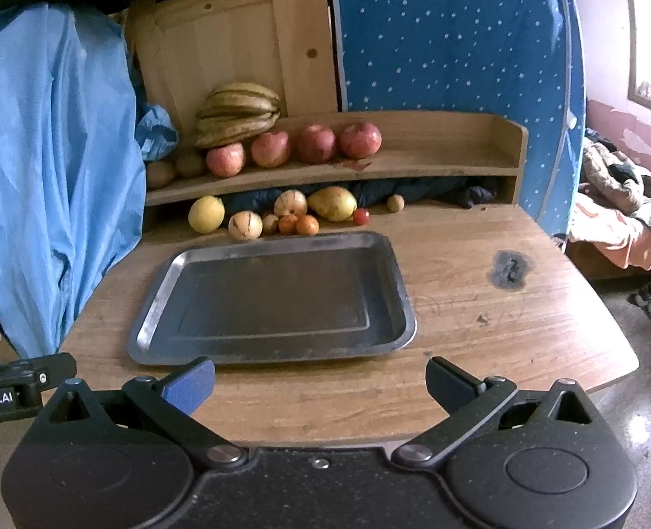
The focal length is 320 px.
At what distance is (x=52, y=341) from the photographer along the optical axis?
0.32 m

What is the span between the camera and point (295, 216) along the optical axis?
1.557ft

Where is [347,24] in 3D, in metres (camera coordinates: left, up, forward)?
(-0.038, 0.397, 0.437)

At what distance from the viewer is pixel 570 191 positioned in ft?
1.76

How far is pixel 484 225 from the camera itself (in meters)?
0.46

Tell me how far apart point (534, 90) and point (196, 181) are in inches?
24.86

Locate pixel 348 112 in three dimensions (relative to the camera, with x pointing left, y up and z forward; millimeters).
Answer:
(-41, 261, 523)

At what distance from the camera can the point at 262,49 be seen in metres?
0.47

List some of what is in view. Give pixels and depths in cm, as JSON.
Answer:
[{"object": "wooden table", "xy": [469, 312], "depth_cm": 32.6}, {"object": "yellow mango-shaped fruit", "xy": [333, 203], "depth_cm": 46.6}, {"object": "shelf", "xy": [447, 164], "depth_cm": 48.3}, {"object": "red cherry tomato", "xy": [361, 216], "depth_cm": 47.5}]

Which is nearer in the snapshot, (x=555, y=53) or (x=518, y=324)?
(x=518, y=324)

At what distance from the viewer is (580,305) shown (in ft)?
1.01

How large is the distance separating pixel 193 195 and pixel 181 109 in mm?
186

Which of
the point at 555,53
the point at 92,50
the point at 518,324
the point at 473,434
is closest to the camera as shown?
the point at 473,434

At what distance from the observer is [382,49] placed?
1.506 ft

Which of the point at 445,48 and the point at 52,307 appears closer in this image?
the point at 52,307

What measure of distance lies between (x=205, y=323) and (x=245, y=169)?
0.29 m

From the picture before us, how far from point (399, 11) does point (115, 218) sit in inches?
22.18

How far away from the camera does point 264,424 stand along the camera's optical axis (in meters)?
0.25
